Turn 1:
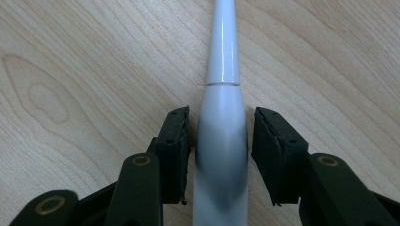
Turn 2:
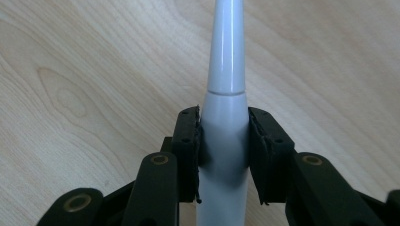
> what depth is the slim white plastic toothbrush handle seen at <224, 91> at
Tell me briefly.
I'd estimate 0.082 metres.
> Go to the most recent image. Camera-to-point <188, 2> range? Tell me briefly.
Its depth is about 0.145 metres.
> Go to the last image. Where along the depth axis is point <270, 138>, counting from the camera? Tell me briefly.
Roughly 0.076 metres from the viewpoint.
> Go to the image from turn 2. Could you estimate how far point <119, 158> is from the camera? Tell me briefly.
About 0.149 metres.
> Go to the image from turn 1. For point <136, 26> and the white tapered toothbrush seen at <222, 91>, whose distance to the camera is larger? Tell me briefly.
Point <136, 26> is deeper.
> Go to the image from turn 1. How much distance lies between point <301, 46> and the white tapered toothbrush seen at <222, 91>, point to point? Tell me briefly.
Roughly 0.060 metres.
